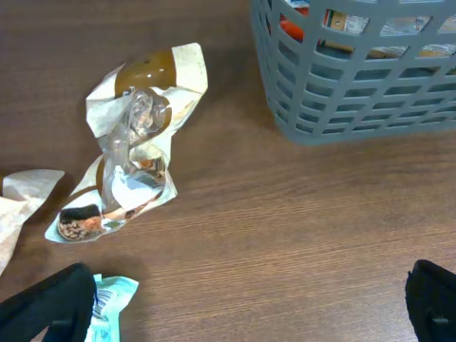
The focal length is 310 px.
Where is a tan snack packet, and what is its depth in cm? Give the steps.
Location: (142, 103)
Endpoints: (104, 234), (160, 51)
Size in the image = √((160 - 104)² + (234 - 51)²) = 191 px
Real size ≈ 19.5 cm
Distance = focal length × real size / size in the image = 310 × 19.5 / 191 = 31.6 cm
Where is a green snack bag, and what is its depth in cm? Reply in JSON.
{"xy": [117, 288], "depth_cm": 25.9}
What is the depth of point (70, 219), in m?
0.273
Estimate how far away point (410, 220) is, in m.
0.323
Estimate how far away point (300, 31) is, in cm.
19.9
